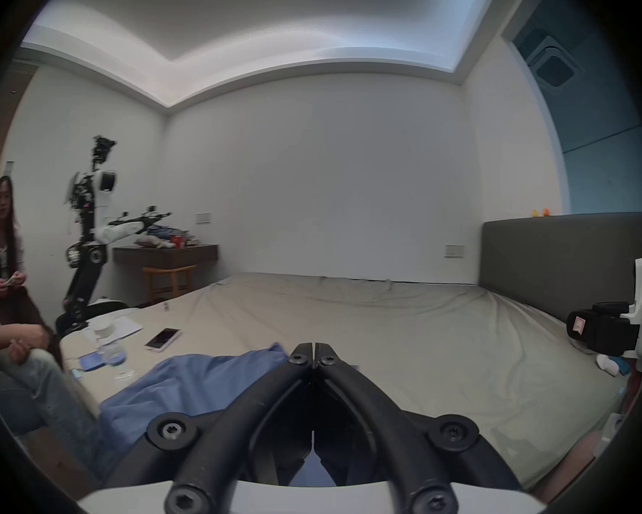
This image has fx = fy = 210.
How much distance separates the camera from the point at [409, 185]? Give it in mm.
About 1419 millimetres from the camera.

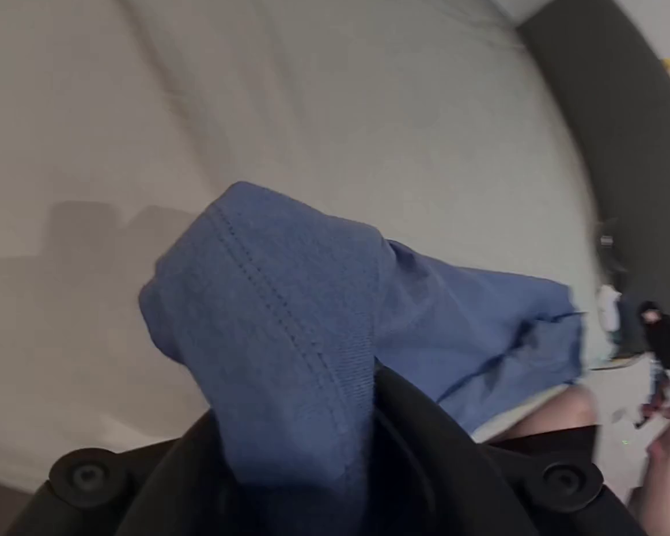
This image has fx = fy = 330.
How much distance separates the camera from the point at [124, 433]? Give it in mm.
About 169 millimetres from the camera.

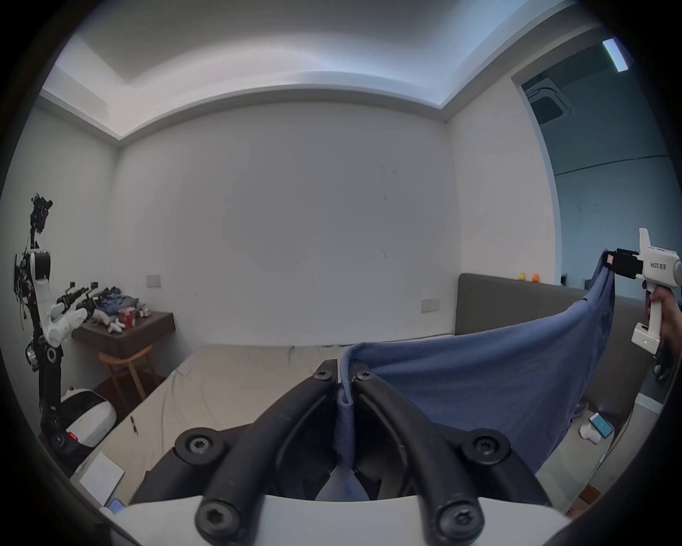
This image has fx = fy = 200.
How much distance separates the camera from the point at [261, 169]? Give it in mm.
About 1211 millimetres from the camera.

